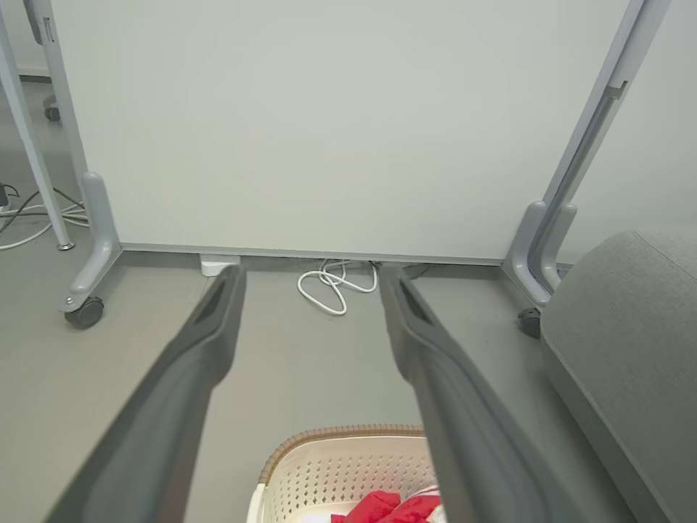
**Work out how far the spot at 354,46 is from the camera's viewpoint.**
59.1 centimetres.

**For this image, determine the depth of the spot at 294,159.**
69.5 centimetres.

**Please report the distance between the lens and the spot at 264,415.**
57.4 centimetres.

